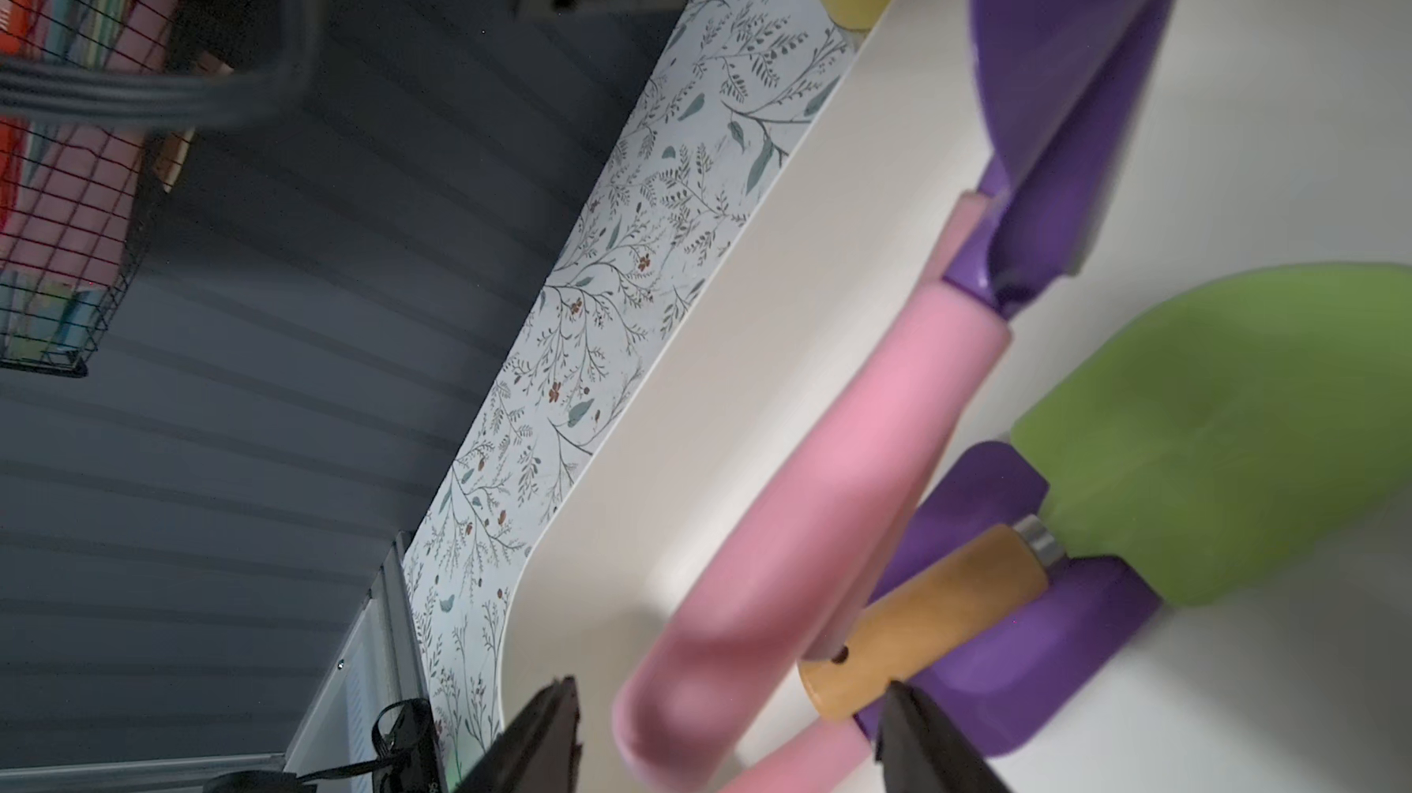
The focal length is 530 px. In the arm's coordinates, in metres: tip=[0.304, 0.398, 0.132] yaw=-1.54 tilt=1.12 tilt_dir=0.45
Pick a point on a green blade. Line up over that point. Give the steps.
Green blade: pixel (1250, 416)
Where the gripper would land: (738, 715)
Offset right in the picture ≈ 0.094 m
Offset up in the picture ≈ 0.068 m
Picture right, in the arm's axes = (cos(yaw), sin(yaw)) = (cos(-1.54), sin(-1.54)) = (0.031, -1.000)
Picture up, in the arm's axes = (-sin(yaw), cos(yaw)) = (1.000, 0.031)
Move = offset right × picture right + offset up × picture up = 0.094 × (0.031, -1.000) + 0.068 × (1.000, 0.031) = (0.071, -0.092) m
New position = tip + move = (0.304, 0.398) + (0.071, -0.092) = (0.375, 0.306) m
Distance to move = √(0.071² + (-0.092)²) = 0.116 m
Lined up before the move (within 0.02 m)? 0.116 ≥ 0.02, so no
